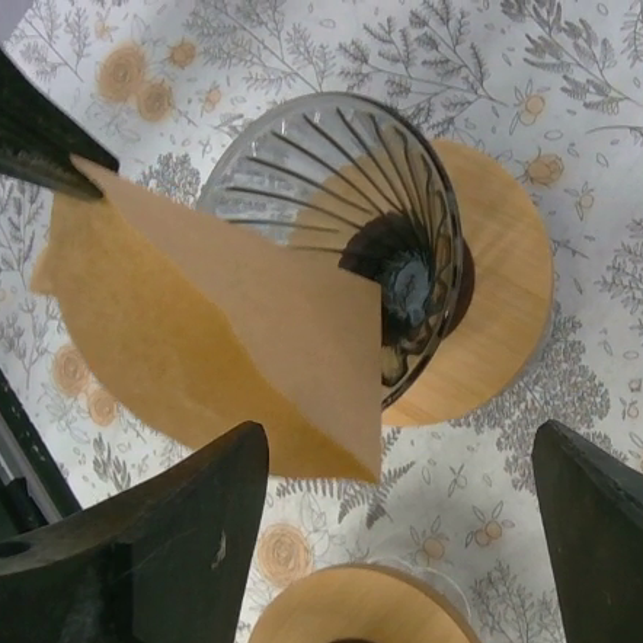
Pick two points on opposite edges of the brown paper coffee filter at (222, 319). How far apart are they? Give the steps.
Actual size ≈ 6.8 cm
Endpoints: (173, 437), (258, 236)
Apparent size = √((258 - 173)² + (437 - 236)²) = 218 px
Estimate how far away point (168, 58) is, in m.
0.447
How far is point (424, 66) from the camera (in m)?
0.378
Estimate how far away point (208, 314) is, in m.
0.168
